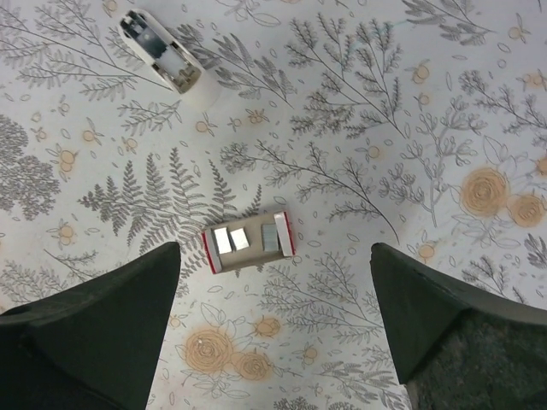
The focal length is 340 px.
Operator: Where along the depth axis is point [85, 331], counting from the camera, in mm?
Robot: 76 mm.
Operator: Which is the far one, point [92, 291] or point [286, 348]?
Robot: Point [286, 348].
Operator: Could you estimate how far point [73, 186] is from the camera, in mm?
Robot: 264 mm.
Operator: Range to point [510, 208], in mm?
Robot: 270 mm.
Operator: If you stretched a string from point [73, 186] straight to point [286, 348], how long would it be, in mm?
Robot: 220 mm.
